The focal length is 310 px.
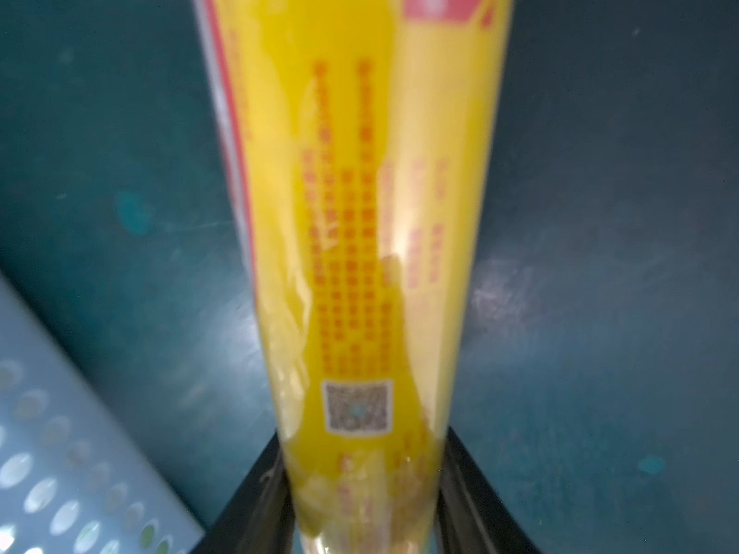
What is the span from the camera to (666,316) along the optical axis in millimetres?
99

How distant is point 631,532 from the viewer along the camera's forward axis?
14.4 centimetres

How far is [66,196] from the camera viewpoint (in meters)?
0.104

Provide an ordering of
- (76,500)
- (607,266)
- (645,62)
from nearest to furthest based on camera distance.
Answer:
(645,62) < (607,266) < (76,500)

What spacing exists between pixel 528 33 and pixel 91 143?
0.128 meters

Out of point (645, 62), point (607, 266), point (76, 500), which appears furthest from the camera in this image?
point (76, 500)

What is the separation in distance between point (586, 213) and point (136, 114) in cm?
13.3

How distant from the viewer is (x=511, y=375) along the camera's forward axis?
0.376 ft

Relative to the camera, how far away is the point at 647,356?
0.106 m

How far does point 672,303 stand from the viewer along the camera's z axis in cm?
9.7

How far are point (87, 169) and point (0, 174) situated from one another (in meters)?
0.036

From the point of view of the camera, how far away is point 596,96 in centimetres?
7.6

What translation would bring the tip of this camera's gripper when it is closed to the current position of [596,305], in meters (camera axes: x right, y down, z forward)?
(0.069, -0.041, 0.004)

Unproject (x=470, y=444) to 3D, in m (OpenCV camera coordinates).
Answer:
(0.041, 0.065, 0.132)

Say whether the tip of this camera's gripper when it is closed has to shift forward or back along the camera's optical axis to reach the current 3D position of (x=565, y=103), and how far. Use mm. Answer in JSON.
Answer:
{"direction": "back", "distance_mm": 18}

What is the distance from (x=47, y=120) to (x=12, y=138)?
1.7 centimetres

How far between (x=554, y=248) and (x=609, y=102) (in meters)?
0.035

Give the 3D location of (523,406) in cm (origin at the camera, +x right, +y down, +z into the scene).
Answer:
(5.7, 4.5, 12.0)

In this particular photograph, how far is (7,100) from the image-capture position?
0.092 m

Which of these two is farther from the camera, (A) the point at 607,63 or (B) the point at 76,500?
(B) the point at 76,500

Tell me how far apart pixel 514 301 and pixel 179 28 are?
120 mm

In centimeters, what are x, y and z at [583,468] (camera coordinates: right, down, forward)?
(8.5, 7.1, 13.0)

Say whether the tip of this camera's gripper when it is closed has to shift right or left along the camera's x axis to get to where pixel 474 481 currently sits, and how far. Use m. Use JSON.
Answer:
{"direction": "right", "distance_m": 0.023}

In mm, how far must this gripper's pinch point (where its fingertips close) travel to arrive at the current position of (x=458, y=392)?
42

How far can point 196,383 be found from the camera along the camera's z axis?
0.139 metres

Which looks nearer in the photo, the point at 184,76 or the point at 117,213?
the point at 184,76
